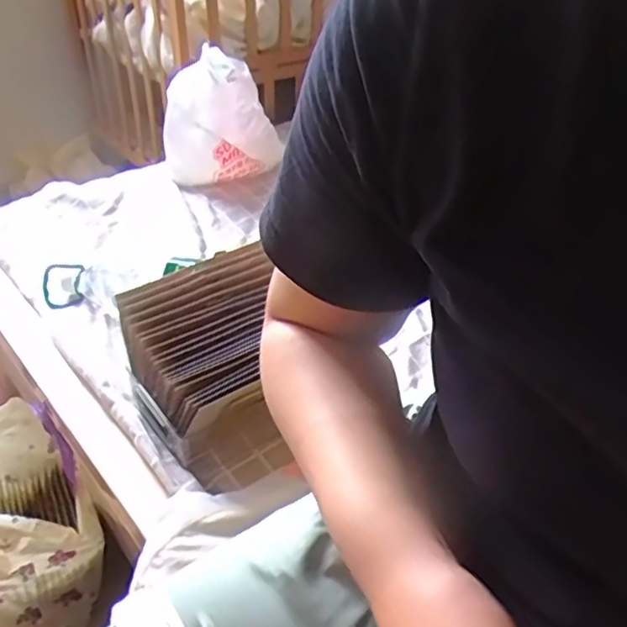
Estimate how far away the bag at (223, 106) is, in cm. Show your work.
Edges: (204, 43), (204, 185)
Physical span ≈ 26.0 cm
Apparent span = 185 - 43 = 142 px
Focal length ≈ 620 px
Depth = focal length × physical span / apparent span = 620 × 26.0 / 142 = 113.5 cm
